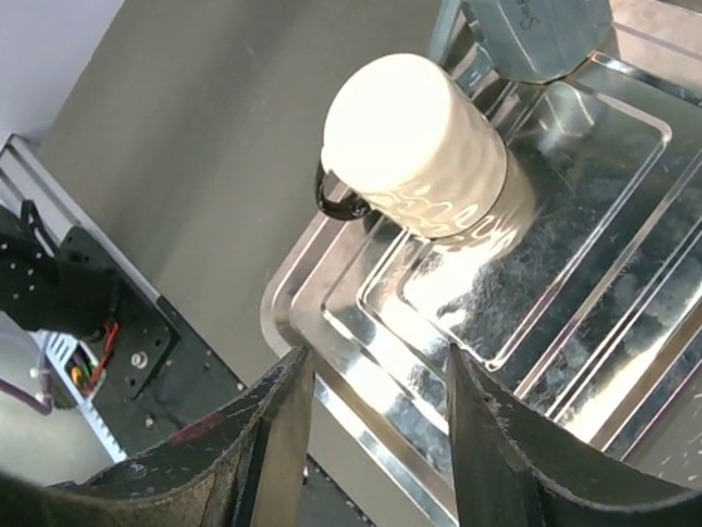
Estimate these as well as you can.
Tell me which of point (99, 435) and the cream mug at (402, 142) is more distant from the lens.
Point (99, 435).

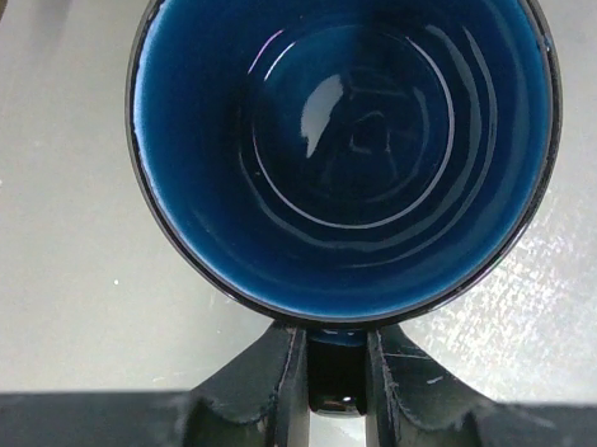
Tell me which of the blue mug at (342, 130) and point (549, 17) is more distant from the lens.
Point (549, 17).

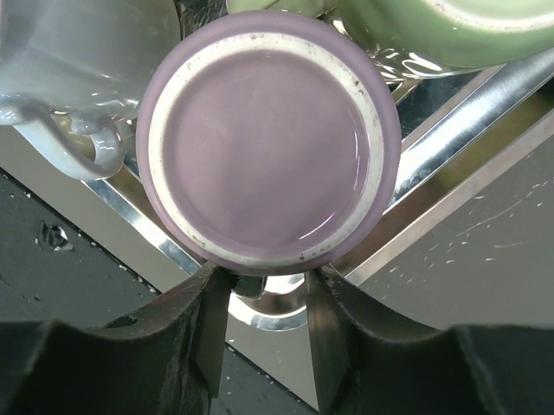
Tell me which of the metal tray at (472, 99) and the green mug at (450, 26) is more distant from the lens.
The metal tray.

